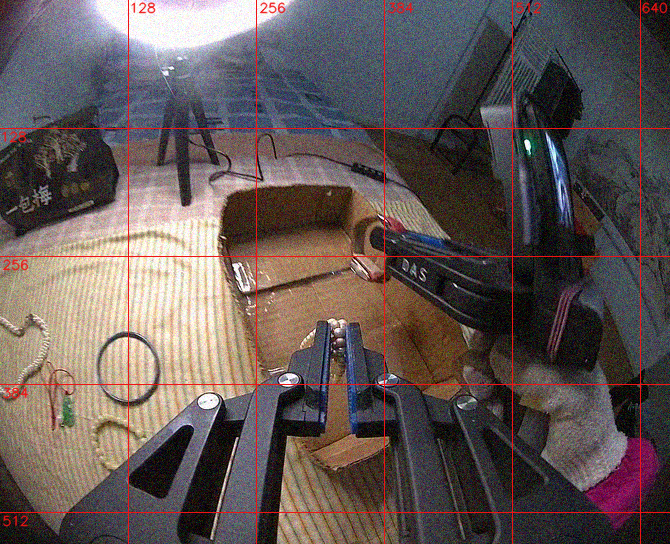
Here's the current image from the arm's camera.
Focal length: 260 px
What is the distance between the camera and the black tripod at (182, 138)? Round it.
27 cm
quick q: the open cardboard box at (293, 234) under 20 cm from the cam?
no
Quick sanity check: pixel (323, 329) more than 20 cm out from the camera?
no
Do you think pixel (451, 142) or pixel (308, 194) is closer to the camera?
pixel (308, 194)
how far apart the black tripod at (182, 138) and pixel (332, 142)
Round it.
36 cm
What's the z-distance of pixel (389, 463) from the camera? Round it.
18 cm
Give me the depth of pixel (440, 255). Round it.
12 cm
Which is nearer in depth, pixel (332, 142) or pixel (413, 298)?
pixel (413, 298)
